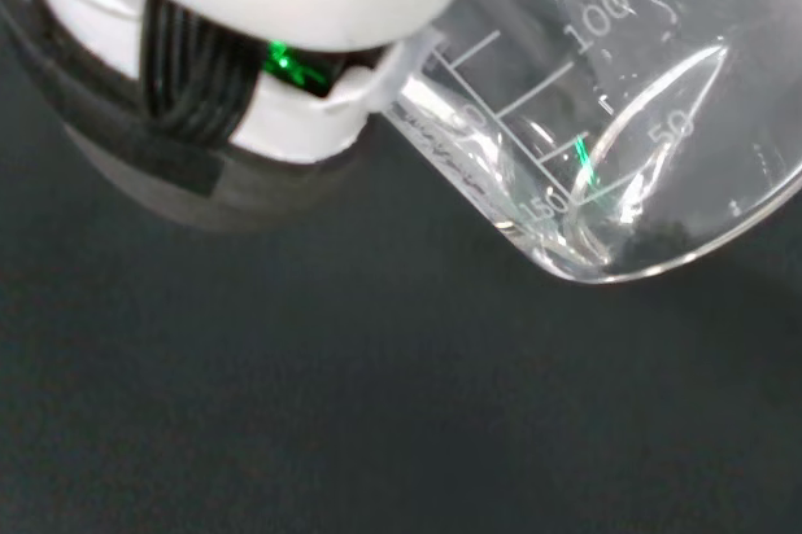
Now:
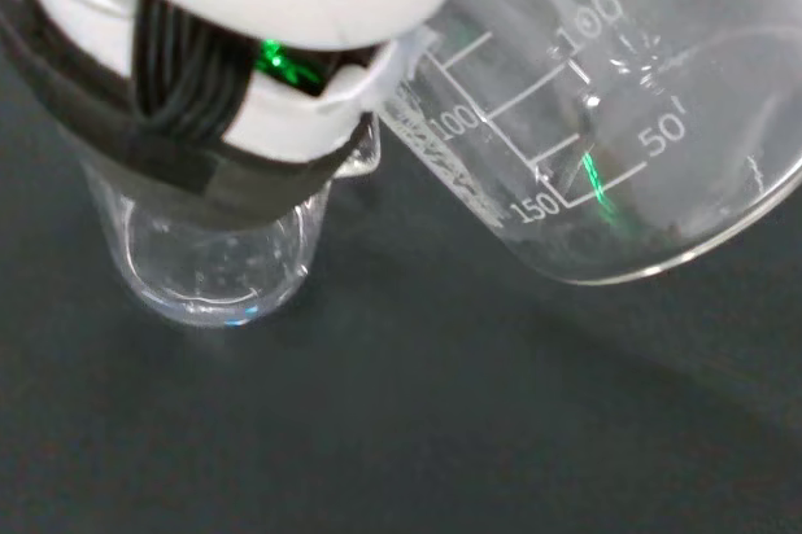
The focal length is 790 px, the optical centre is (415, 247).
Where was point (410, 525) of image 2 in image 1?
[380, 380]
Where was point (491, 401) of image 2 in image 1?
[471, 251]
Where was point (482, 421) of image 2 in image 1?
[461, 273]
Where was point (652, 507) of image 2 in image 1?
[646, 364]
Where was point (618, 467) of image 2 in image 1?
[610, 322]
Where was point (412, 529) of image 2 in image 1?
[382, 384]
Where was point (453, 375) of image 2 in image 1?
[429, 223]
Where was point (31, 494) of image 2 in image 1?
out of view
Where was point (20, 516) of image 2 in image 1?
out of view
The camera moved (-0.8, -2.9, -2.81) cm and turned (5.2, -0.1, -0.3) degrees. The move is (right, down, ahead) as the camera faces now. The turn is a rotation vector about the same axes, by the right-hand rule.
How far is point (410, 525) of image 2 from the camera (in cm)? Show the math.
In image 1: (380, 380)
Lens distortion: small
With the camera's turn undone = (380, 380) rotated by (-5.2, 0.1, 0.3) degrees = (380, 455)
Disparity in y = 455 - 525 = -70 px
Pixels from centre = 455 - 247 = 208 px
Depth = (focal length * move down - pixels from centre * move ahead) / disparity = (790 * (-2.9) - 208 * (-2.81)) / (-70) = (-2291 - (-584.48)) / (-70) = -1706.52 / (-70) = 24.4 cm
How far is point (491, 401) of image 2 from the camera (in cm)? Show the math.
In image 1: (471, 251)
Lens distortion: small
With the camera's turn undone = (471, 251) rotated by (-5.2, 0.1, 0.3) degrees = (472, 323)
Disparity in y = 323 - 401 = -78 px
Pixels from centre = 323 - 247 = 76 px
Depth = (focal length * move down - pixels from centre * move ahead) / disparity = (790 * (-2.9) - 76 * (-2.81)) / (-78) = (-2291 - (-213.56)) / (-78) = -2077.44 / (-78) = 26.6 cm
